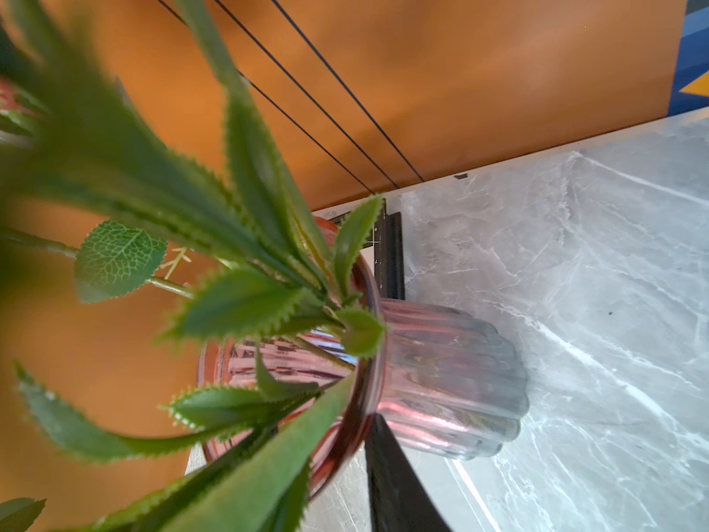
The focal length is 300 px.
What's the spatial distance between the spot at pixel (426,106) and the spot at pixel (512,432)? Give it in cm. Number only.
25.7
Depth check: is the spot at pixel (389,415) in front of the spot at pixel (507,265) from the camera's point of view?
yes
Please tell me the depth of the spot at pixel (630,471) as seen from the camera. Give it in cm. Number only.
20.6
Is the spot at pixel (525,185) at less than 20 centimeters from the camera?
no
Out of the spot at pixel (464,208) and the spot at pixel (512,432), which one is the farther away?
spot at pixel (464,208)
Tell me the distance from the viewpoint to the spot at pixel (426,106). Give it in cm. Number only.
27.8
